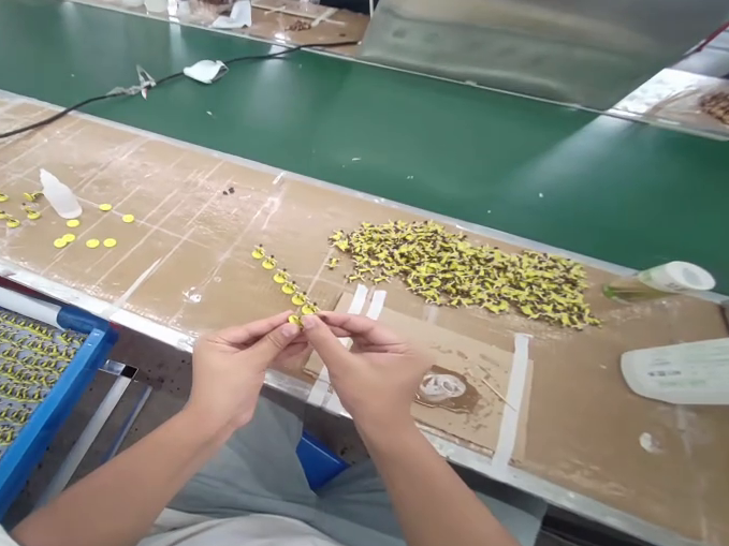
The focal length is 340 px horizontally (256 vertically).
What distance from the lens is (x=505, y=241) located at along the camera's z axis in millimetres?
656

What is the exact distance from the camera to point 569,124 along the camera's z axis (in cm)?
102.6

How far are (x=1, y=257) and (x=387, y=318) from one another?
0.539 metres

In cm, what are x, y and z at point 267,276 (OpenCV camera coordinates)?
(-12.7, 0.7, 45.7)

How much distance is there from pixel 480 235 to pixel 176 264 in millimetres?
476

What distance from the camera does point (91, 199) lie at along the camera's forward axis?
408mm

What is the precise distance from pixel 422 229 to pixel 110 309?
481 millimetres

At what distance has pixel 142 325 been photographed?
0.346 meters

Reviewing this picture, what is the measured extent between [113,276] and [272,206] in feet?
0.940

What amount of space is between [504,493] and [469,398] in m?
0.215

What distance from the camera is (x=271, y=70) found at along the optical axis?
3.025ft

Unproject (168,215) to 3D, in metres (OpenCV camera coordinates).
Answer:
(-0.282, -0.118, 0.446)

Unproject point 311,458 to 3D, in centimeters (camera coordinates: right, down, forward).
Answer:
(-9.3, 44.6, 63.6)

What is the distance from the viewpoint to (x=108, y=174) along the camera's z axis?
44.1 cm

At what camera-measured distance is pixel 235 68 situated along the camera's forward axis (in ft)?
2.975

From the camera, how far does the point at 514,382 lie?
505 mm

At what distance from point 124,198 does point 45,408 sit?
16.48 inches

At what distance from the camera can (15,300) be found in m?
0.370
